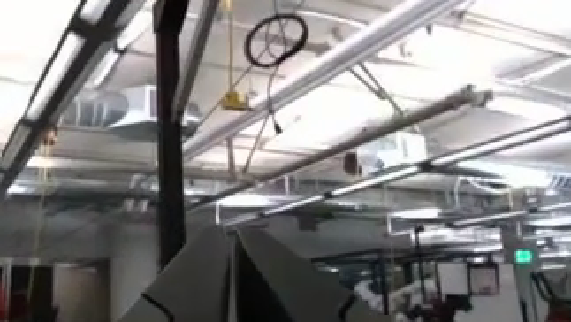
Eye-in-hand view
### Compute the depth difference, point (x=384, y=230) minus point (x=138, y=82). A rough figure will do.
It's 4 ft farther away.

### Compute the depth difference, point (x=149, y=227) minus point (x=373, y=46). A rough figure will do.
It's 5 ft farther away.

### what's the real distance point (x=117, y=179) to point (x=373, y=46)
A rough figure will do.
They're about 8 ft apart.

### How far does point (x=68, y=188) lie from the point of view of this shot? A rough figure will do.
Maybe 15 ft.

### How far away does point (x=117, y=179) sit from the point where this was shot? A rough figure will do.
The depth is 16 ft.

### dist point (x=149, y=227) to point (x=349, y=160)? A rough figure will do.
The distance is about 6 ft.

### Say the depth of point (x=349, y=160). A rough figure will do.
I'd estimate 17 ft.

